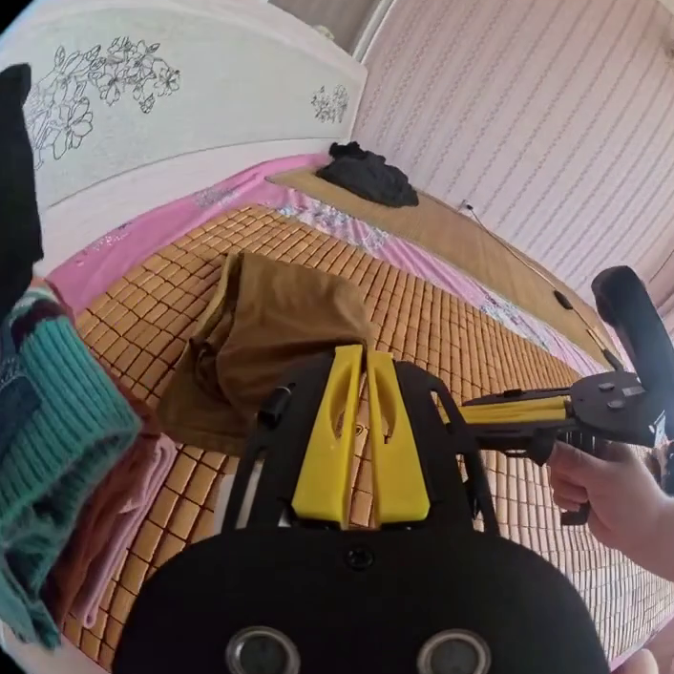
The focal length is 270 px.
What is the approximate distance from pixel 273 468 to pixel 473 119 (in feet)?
6.56

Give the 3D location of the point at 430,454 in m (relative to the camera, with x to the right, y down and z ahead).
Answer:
(0.026, 0.034, 0.070)

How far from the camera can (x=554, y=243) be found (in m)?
1.46

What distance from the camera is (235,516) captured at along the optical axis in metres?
0.06

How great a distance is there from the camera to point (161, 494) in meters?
0.24

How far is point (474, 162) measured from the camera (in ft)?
4.59

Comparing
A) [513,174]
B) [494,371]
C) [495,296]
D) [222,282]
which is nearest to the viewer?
[222,282]

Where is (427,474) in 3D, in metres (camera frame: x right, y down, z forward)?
(0.024, 0.038, 0.065)

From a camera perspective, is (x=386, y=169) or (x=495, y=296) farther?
(x=386, y=169)

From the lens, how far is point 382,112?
1.39m

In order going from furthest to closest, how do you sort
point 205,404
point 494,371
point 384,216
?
point 384,216
point 494,371
point 205,404

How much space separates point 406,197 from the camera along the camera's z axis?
3.649 ft

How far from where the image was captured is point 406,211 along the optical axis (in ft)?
3.34

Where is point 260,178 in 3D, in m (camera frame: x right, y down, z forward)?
(-0.270, -0.533, 0.806)

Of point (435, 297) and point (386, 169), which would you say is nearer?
point (435, 297)

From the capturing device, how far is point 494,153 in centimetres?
129.9

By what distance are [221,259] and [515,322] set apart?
76.9 cm

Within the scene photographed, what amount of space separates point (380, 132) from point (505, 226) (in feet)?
3.57

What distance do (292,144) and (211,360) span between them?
103.9 cm

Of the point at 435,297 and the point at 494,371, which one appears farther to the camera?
the point at 435,297

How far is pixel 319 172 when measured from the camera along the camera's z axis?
1021mm

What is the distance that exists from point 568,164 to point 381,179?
1.33 metres

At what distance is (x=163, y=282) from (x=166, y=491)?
334 mm
